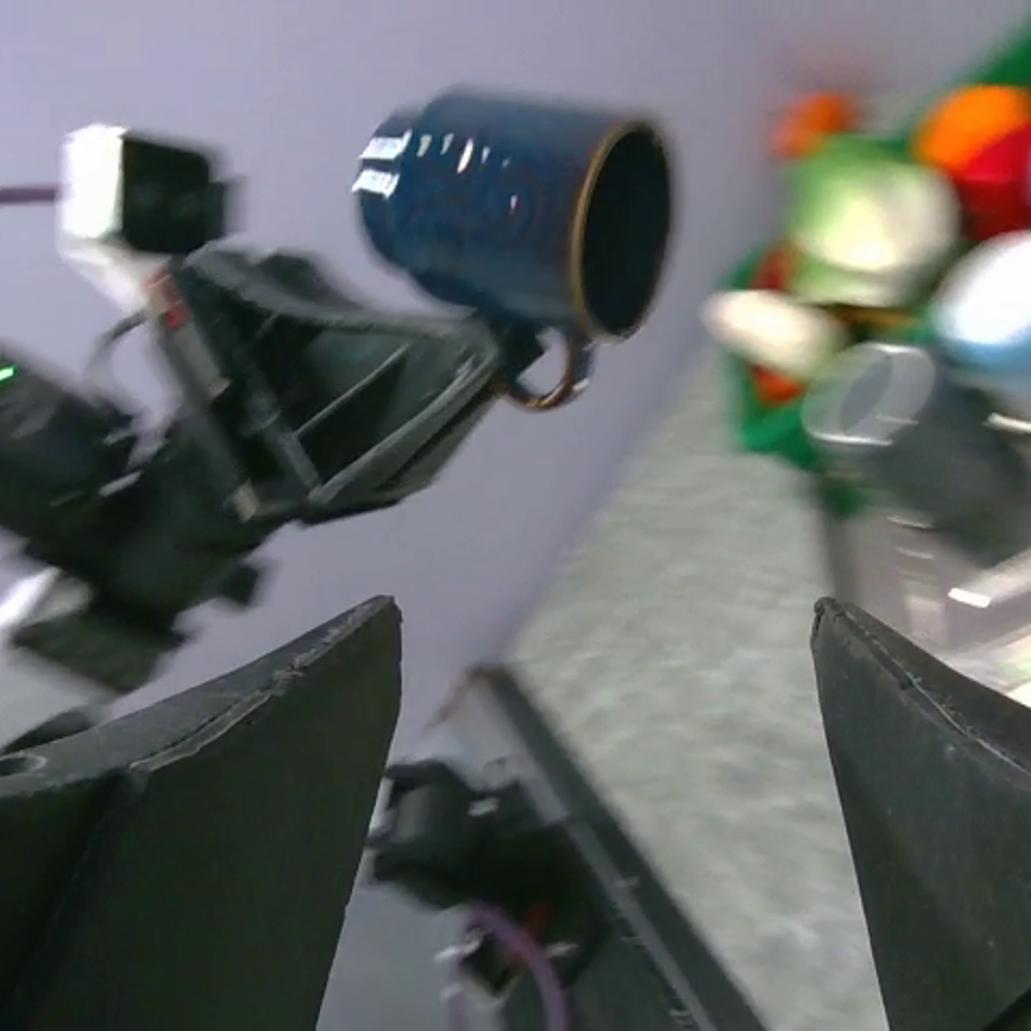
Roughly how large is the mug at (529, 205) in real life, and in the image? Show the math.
Actual size ≈ 8.7 cm
Edge pixels: (432, 100), (639, 324)
Size in the image = √((639 - 432)² + (324 - 100)²) = 305 px
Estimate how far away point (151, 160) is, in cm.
29.5
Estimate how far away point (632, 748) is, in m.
0.653
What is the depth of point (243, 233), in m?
0.714
